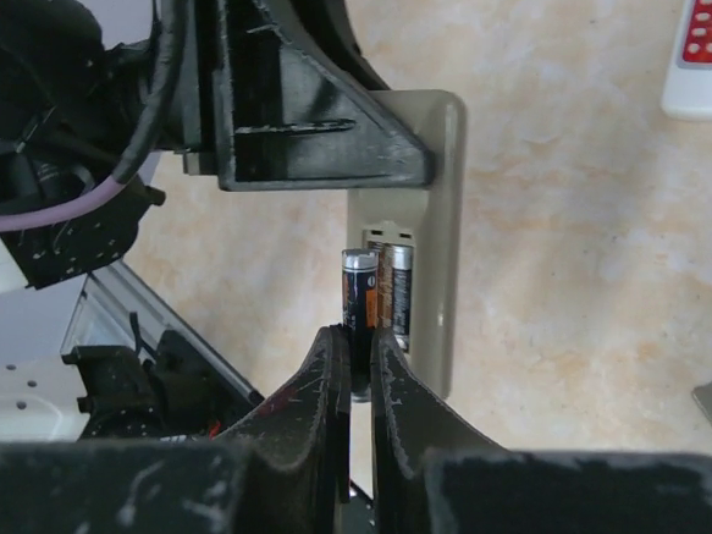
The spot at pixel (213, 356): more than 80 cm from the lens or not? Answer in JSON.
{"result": false}
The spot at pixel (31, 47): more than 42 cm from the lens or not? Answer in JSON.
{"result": false}
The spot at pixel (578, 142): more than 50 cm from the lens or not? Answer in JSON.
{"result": false}
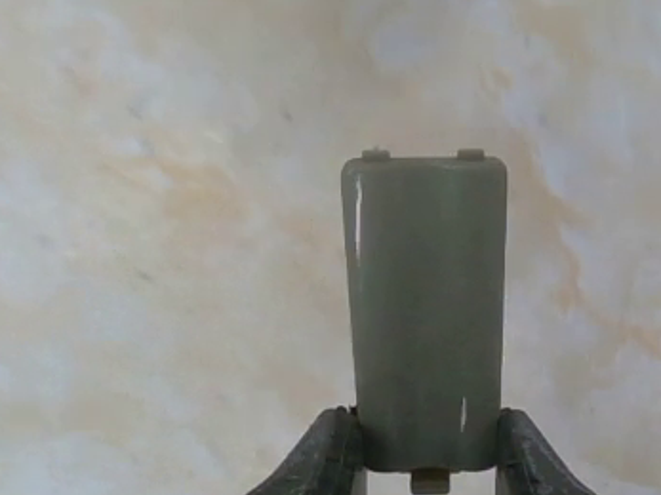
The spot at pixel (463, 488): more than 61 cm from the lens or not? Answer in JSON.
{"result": false}
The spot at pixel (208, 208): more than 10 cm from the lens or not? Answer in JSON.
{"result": true}
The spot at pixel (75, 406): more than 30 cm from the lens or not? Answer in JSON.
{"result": false}
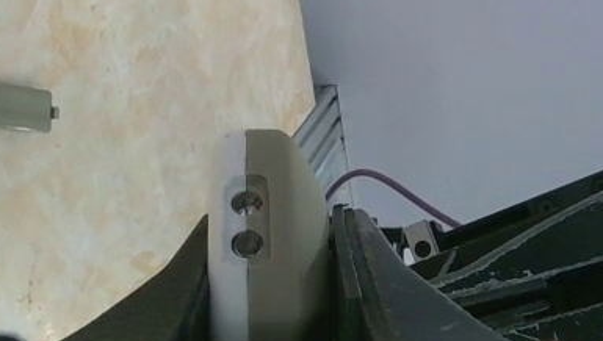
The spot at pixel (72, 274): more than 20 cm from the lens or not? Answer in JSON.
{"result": true}
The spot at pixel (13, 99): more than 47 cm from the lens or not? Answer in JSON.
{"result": false}
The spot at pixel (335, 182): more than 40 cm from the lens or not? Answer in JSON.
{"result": true}
